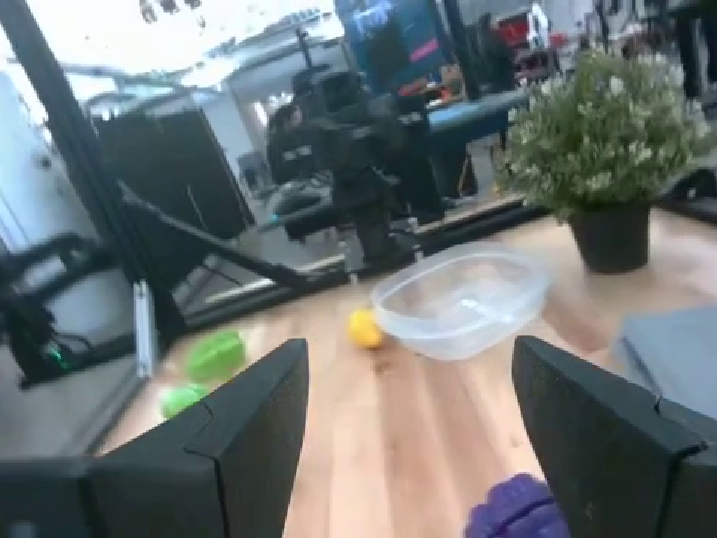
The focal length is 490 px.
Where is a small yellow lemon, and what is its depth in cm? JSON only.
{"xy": [366, 335], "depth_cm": 52.2}
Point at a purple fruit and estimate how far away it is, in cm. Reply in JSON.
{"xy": [519, 514], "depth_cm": 23.3}
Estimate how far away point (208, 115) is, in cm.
400.0
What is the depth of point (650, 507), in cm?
6.2
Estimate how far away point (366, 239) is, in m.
0.761
